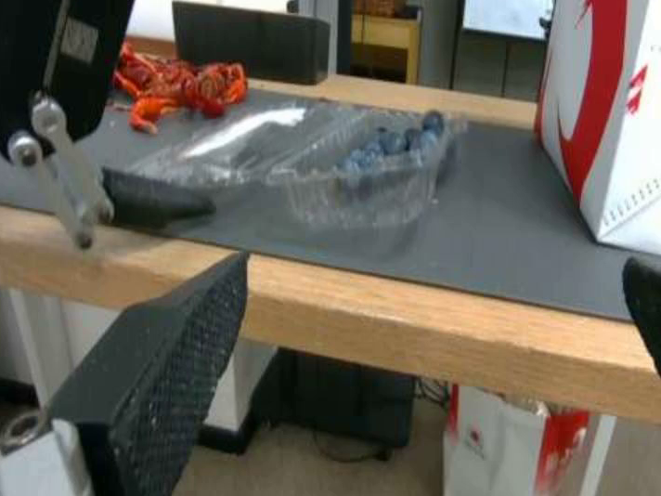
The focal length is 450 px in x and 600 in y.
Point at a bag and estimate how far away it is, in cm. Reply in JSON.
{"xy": [507, 452], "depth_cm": 95.3}
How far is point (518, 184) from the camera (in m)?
0.40
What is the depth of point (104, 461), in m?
0.07
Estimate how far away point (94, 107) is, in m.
0.19
